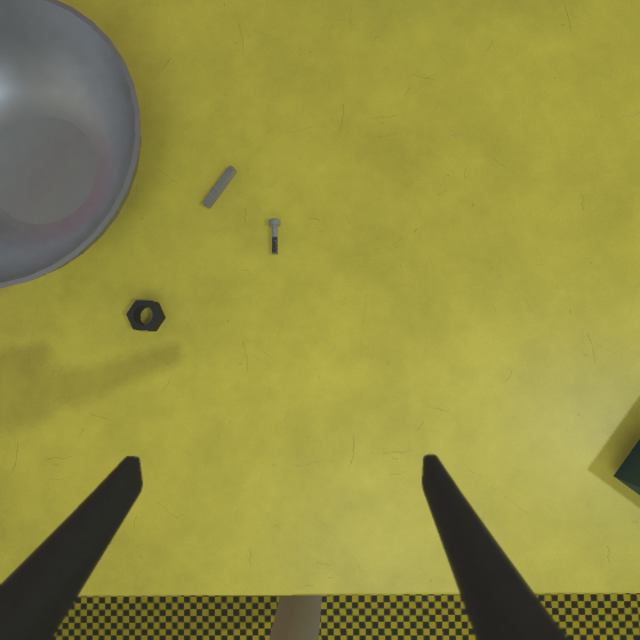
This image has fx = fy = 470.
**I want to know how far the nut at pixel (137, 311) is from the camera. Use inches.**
~12 inches

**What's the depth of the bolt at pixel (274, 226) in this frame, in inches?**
~12 inches

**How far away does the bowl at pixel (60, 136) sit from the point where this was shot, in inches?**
~12 inches

